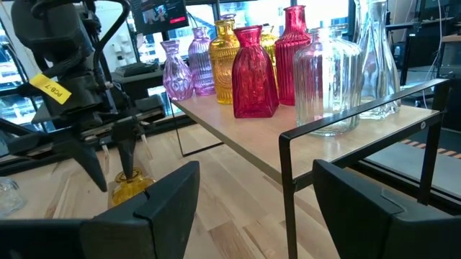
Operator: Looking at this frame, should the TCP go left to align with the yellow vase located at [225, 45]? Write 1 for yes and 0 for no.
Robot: 1
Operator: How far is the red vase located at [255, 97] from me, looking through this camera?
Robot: 11.6in
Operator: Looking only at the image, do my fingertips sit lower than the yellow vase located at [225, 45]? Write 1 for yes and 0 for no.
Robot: 1
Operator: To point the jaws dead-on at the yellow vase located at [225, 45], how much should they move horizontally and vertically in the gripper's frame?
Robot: 1.0in to the left, 2.0in up
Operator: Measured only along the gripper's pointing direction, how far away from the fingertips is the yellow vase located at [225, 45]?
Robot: 11.2in
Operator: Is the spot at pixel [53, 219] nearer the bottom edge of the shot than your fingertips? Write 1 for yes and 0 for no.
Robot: 1
